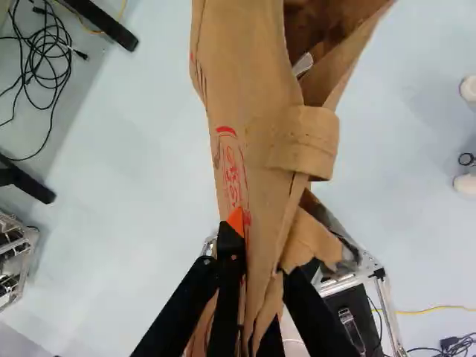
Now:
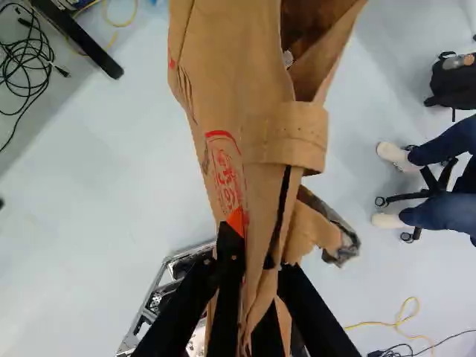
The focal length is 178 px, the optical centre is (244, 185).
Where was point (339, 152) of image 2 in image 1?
[408, 98]
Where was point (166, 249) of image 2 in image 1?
[207, 231]
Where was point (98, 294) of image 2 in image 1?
[150, 275]
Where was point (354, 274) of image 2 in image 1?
[428, 253]
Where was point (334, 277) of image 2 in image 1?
[402, 256]
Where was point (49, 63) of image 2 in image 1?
[68, 48]
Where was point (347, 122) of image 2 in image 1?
[418, 55]
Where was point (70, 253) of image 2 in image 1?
[120, 237]
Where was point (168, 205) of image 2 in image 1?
[203, 184]
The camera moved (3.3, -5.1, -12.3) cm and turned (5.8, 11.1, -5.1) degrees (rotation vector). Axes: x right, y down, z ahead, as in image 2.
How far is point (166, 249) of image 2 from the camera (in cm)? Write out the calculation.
Same point in image 1: (207, 231)
Lens distortion: small
Corrected for the turn = (207, 231) rotated by (-5.8, -11.1, 5.1) degrees = (162, 249)
Disparity in x = 162 - 166 = -4 px, too small to triangulate
Depth ≈ 99.8 cm
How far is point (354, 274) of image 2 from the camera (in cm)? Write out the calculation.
Same point in image 1: (428, 253)
Lens distortion: too large to triangulate
Depth ≈ 125.4 cm
